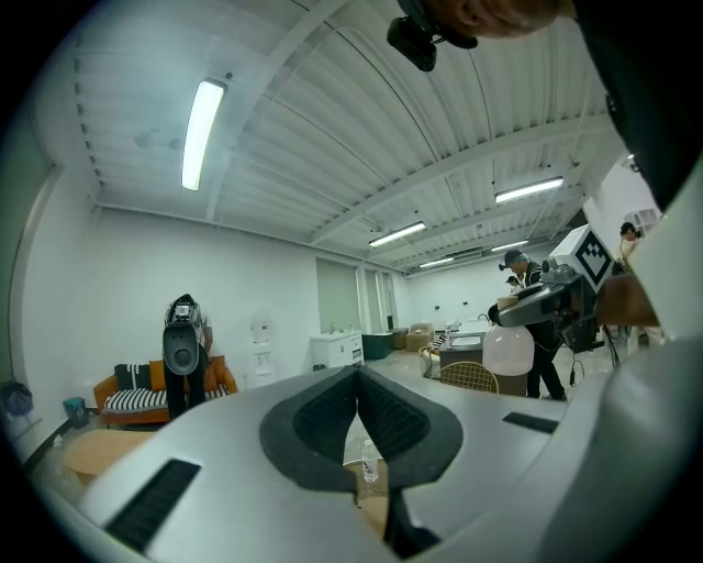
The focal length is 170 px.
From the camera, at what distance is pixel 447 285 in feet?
19.273

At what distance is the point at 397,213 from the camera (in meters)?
3.050

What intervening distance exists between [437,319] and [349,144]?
6.171m

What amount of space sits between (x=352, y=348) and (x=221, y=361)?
240.7 cm

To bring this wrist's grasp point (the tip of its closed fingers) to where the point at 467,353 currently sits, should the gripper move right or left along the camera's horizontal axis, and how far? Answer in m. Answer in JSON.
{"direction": "right", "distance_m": 1.024}

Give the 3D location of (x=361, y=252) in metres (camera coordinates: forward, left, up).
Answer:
(4.796, -0.126, 0.942)

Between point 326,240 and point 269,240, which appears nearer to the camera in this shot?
point 269,240

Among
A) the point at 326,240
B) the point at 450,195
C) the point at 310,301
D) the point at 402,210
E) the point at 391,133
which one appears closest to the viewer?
the point at 391,133

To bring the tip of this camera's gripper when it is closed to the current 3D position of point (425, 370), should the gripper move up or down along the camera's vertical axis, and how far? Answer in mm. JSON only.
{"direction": "down", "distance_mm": 1040}

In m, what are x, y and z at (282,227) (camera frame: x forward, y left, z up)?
(3.019, 1.464, 1.131)

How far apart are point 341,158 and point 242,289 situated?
8.008 ft

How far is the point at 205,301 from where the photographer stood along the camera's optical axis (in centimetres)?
198.3

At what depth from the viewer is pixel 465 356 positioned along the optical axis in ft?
4.444

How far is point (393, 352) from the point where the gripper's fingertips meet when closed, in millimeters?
4860

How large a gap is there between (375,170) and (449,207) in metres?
1.823

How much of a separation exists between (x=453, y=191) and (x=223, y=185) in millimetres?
3469

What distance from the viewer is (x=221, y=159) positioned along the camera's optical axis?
1.161m

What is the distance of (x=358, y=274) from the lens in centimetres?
493.0

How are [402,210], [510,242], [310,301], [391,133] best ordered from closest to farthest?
[391,133] → [402,210] → [310,301] → [510,242]

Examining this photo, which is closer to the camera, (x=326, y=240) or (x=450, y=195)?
(x=450, y=195)

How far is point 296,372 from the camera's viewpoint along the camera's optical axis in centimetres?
285.0

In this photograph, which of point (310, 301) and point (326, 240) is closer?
point (310, 301)

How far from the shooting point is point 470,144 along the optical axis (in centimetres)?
142.4

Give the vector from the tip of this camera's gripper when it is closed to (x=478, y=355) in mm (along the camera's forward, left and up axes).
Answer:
(1175, -1110, -606)

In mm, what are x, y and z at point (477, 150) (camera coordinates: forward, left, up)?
(1405, -1420, 1602)

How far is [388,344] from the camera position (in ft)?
13.996

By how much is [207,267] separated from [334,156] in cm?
242.9
